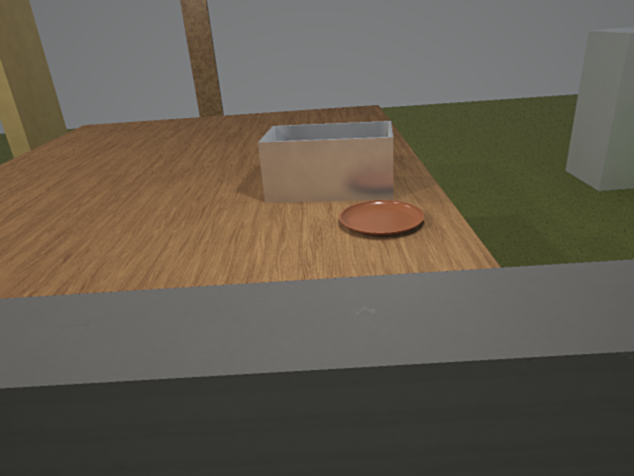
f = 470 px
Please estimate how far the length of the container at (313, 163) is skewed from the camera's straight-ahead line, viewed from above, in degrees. 82
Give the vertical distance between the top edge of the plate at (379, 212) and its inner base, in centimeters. 1.0
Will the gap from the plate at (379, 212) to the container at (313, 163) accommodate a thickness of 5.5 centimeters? no
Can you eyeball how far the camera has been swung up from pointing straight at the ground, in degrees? 65
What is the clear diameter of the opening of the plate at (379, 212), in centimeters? 13.6
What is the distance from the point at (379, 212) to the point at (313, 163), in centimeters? 15.9
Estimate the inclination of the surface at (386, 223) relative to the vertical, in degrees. 90
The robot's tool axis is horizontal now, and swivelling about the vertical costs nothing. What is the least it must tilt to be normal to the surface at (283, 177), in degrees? 0
